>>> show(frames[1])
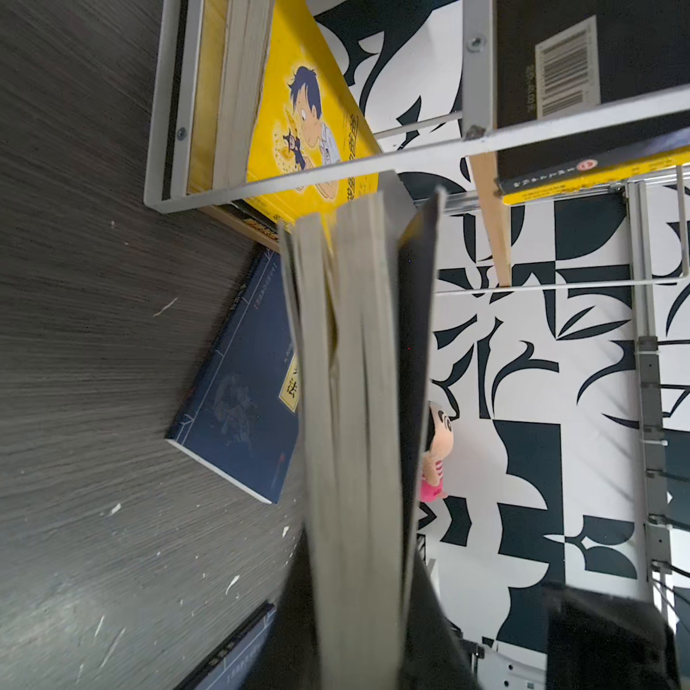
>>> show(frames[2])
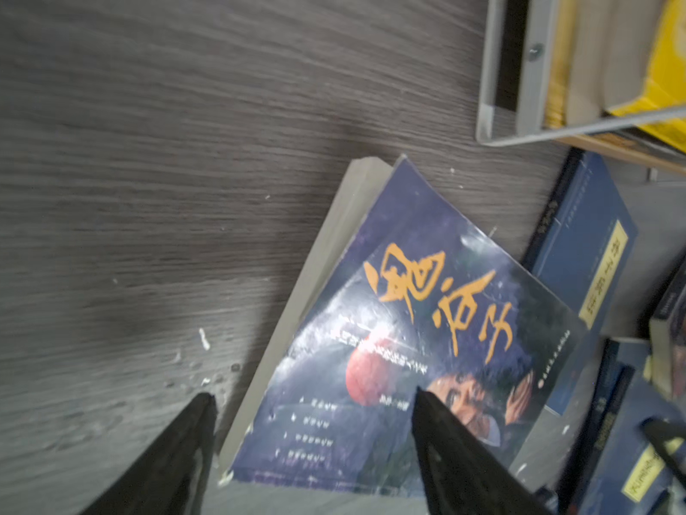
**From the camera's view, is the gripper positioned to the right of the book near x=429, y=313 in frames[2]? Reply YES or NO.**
NO.

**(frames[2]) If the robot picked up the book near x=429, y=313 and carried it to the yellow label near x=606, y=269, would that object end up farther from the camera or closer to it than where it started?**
Farther.

